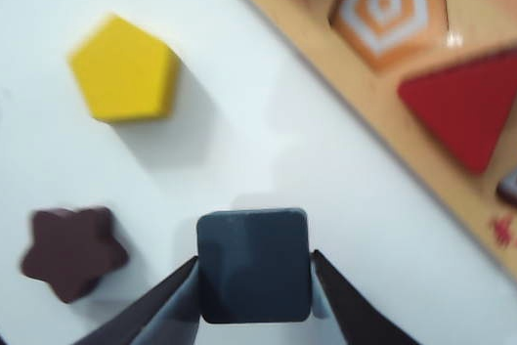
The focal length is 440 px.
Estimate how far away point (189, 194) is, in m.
0.155
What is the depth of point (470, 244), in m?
0.147
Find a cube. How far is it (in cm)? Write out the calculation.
Location: (254, 265)
Edges: (252, 210), (257, 323)
Span in the image = sqrt((257 - 252)^2 + (323 - 210)^2) = 113 px
Real span: about 3.1 cm
Distance from the camera = focal length * real span / span in the image = 440 * 3.1 / 113 = 12.1 cm
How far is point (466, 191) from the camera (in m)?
0.140
